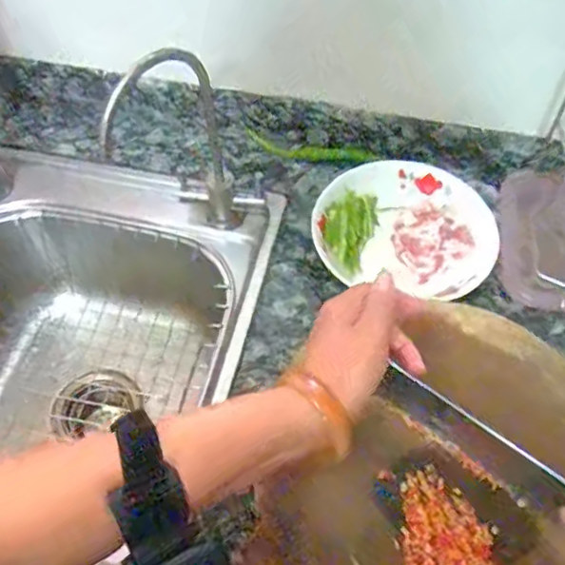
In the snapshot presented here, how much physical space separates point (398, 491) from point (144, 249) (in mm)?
441

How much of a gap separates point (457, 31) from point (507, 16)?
1.89 inches

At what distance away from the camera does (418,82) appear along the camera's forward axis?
2.141ft

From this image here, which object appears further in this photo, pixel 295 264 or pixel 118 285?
pixel 118 285

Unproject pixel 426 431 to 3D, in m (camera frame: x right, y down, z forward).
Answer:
(0.108, 0.112, 0.447)

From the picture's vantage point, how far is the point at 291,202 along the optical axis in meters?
0.682

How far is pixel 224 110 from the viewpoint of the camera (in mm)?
706

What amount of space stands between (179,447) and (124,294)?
1.515 ft

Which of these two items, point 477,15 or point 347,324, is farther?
point 477,15

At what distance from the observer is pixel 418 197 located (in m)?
0.672

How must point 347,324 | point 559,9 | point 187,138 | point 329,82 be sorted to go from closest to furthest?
point 347,324 < point 559,9 < point 329,82 < point 187,138

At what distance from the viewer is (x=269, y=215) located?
66.5 centimetres

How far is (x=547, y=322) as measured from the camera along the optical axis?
0.585m

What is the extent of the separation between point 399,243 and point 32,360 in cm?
46.7

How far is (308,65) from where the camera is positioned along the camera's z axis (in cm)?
65.2

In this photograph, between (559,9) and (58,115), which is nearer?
(559,9)

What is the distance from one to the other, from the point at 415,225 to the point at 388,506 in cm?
30.3

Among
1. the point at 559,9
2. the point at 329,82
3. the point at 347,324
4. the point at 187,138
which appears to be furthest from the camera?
the point at 187,138

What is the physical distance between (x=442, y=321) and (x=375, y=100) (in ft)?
0.975

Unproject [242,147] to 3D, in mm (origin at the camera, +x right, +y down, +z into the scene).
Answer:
(-49, -164, 726)

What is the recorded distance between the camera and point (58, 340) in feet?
2.443

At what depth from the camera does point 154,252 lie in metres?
0.747

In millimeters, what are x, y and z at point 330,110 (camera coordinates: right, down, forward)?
(56, -199, 689)
